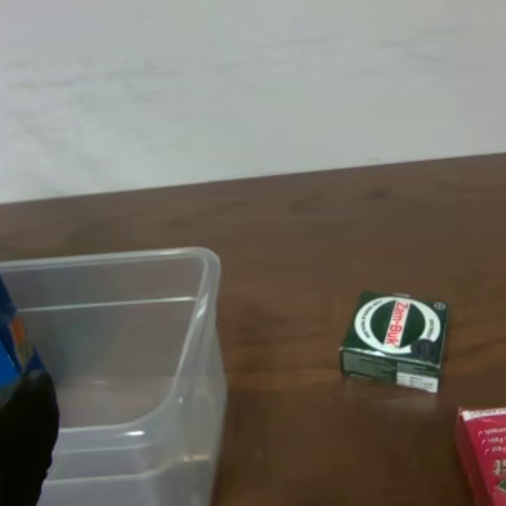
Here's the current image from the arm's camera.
Is the 7.8 centimetres opening of the gripper too small for the small green box at <396, 333>? -> no
To be horizontally centred in the wrist-camera photo, does the small green box at <396, 333> need to move right or left? -> left
